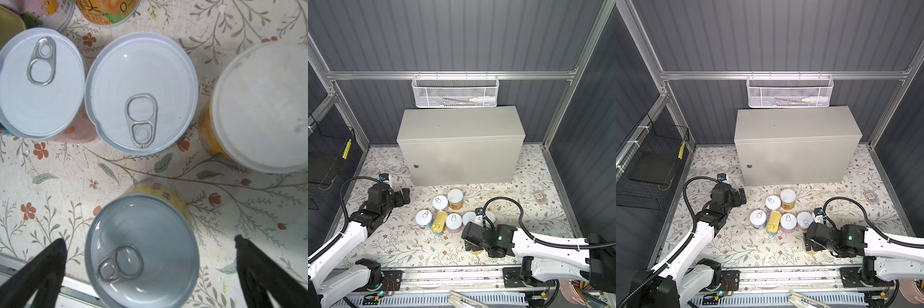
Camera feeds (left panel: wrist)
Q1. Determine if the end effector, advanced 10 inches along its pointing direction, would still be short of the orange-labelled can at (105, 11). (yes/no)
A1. No.

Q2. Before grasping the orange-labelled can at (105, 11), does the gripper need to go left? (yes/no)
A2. Yes.

